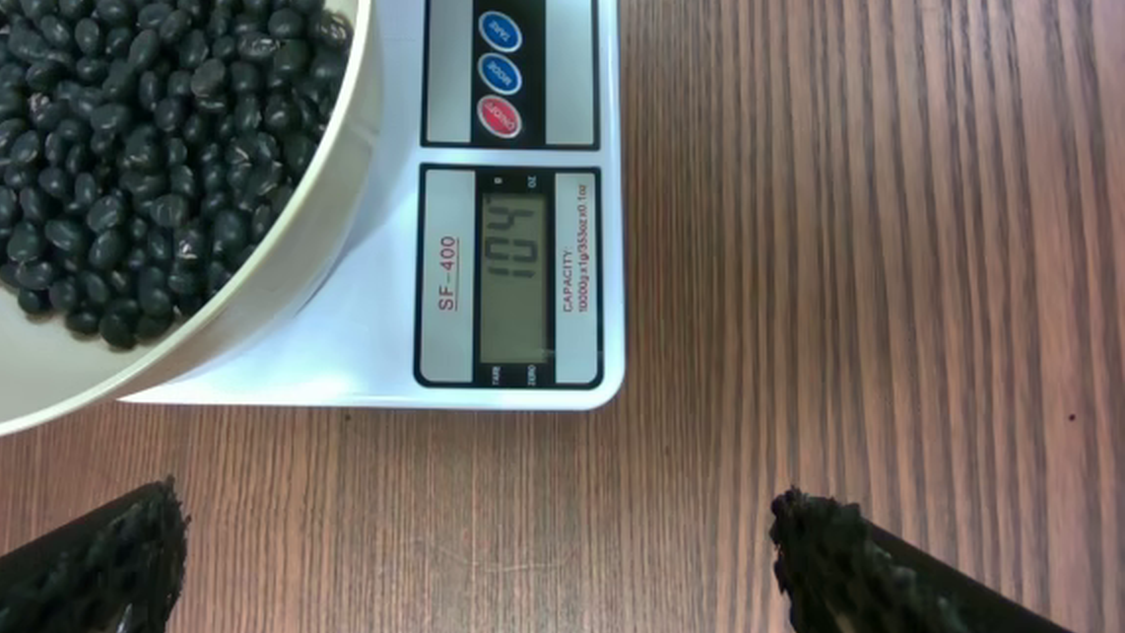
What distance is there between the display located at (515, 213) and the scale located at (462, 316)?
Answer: 0.035 metres.
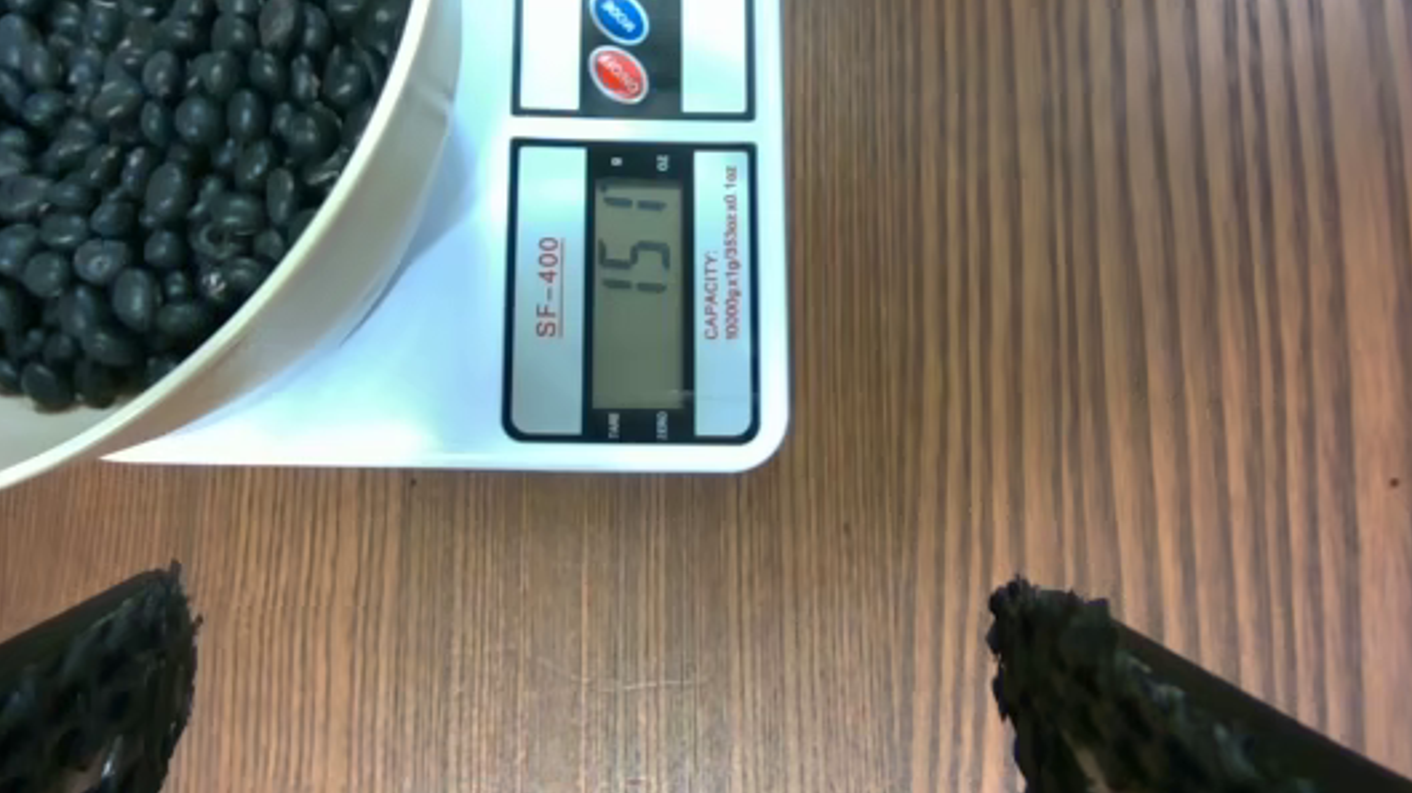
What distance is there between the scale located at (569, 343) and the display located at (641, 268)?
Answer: 0.023 metres.
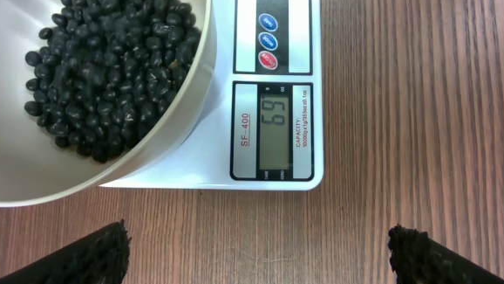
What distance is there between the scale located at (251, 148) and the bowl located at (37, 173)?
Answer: 0.123 metres.
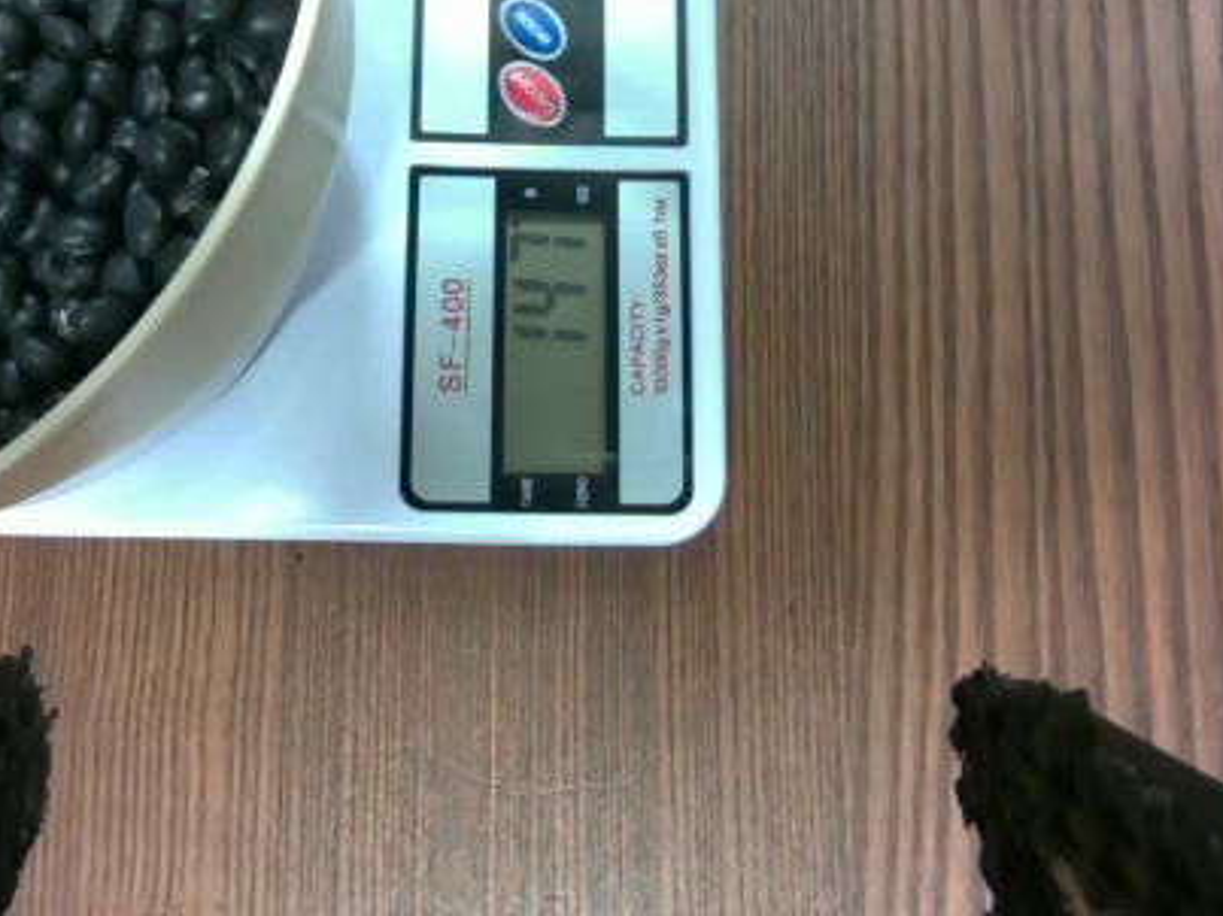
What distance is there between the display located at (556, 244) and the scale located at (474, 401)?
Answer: 0.035 metres.
